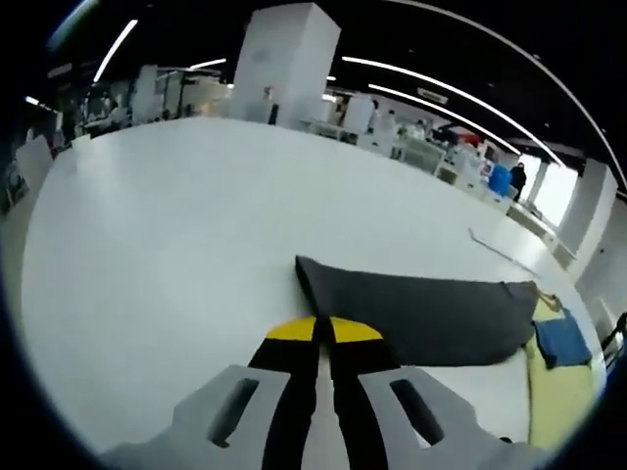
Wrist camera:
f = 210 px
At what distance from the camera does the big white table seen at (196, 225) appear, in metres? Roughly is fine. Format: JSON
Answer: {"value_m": 0.20}
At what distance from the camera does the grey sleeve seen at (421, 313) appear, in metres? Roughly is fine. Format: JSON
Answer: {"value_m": 0.17}
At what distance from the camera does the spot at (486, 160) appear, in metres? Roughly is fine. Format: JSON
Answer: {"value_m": 3.70}
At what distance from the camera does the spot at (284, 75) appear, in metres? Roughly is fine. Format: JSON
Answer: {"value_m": 2.03}
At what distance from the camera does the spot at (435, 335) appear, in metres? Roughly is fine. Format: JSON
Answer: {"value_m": 0.15}
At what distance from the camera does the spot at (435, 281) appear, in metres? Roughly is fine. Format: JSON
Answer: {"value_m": 0.21}
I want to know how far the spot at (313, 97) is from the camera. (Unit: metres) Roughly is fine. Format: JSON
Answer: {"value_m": 2.64}
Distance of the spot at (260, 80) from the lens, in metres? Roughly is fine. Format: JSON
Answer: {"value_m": 2.13}
